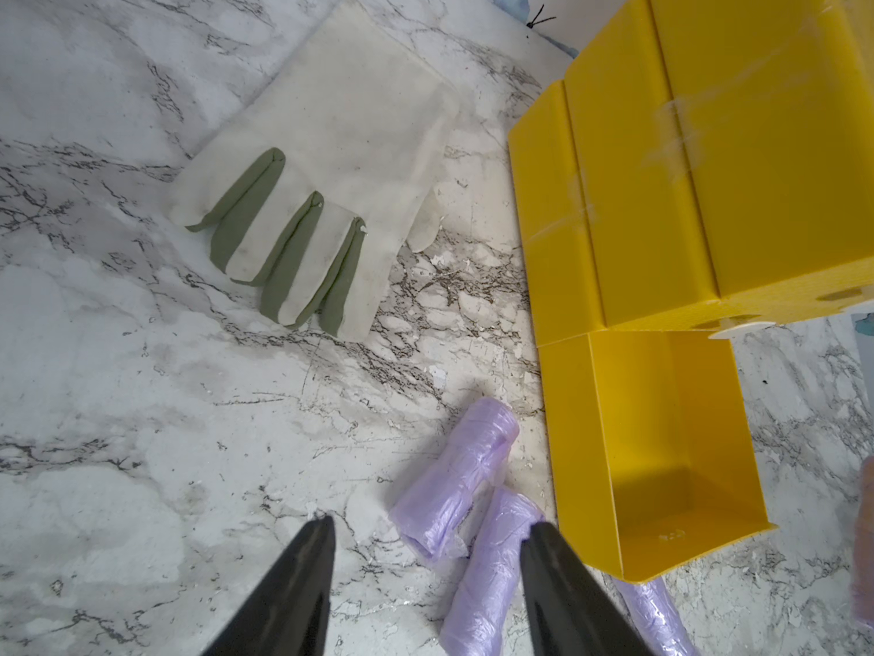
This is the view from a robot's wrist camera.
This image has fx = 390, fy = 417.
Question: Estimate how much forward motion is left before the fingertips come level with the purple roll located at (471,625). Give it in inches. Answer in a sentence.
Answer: The remaining forward travel before the fingers are even with the purple roll located at (471,625) is 2.8 in.

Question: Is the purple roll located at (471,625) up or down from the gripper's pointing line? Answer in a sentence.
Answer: In gripper coordinates, the vertical direction toward the purple roll located at (471,625) is down.

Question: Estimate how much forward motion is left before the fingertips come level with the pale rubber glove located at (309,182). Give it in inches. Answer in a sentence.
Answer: The remaining forward travel before the fingers are even with the pale rubber glove located at (309,182) is 8.9 in.

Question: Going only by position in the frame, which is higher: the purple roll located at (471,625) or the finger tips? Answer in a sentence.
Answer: The finger tips are higher in the frame.

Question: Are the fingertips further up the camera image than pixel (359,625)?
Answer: Yes.

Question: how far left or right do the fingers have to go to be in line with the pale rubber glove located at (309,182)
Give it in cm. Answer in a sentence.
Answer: Lining my fingers up with the pale rubber glove located at (309,182) takes a sideways move of 8.2 cm left.

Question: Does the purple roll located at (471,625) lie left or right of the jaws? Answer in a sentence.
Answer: The side of the gripper that the purple roll located at (471,625) is on is the right.

